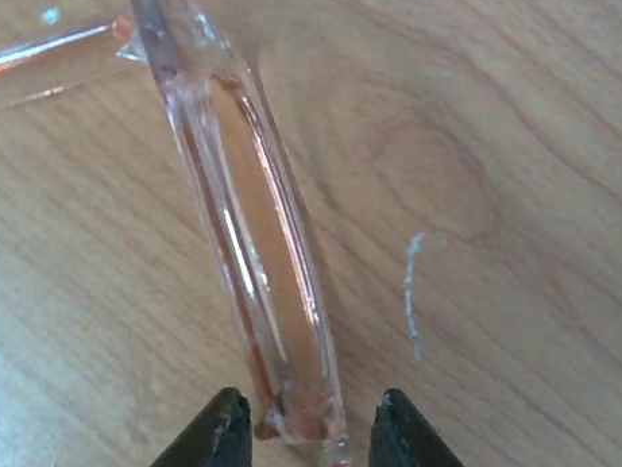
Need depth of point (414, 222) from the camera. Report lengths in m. approx. 0.103 metres
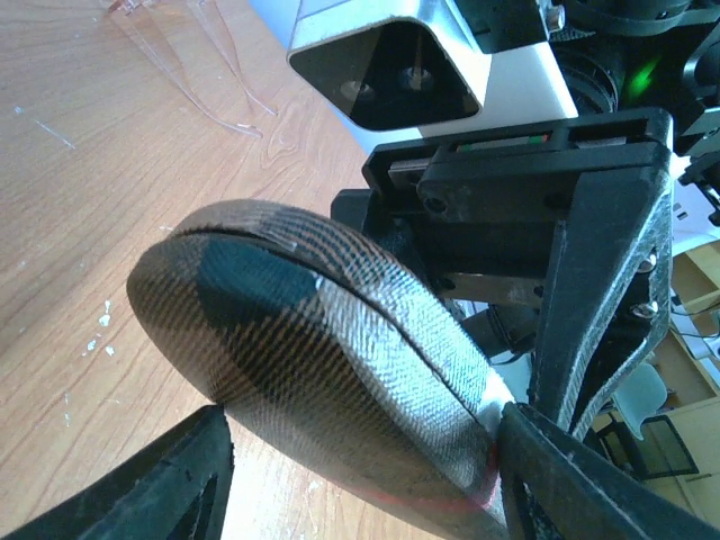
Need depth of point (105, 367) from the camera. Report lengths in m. approx. 0.213 metres
